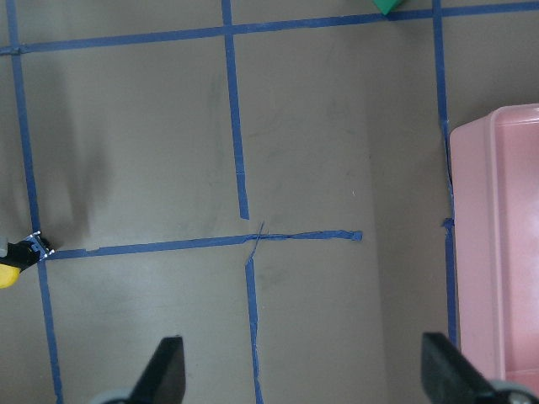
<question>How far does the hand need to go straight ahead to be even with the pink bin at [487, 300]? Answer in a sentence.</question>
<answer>Along the gripper's pointing direction, the pink bin at [487, 300] lies ahead of the fingertips by 22.3 cm.</answer>
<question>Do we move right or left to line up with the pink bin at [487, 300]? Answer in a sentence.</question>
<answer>Relative to the end effector, the pink bin at [487, 300] falls on the right.</answer>
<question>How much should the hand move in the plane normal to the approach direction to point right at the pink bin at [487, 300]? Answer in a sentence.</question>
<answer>To center the pink bin at [487, 300] on the tool axis, the gripper moves 20.3 cm to the right and 6.1 cm down.</answer>
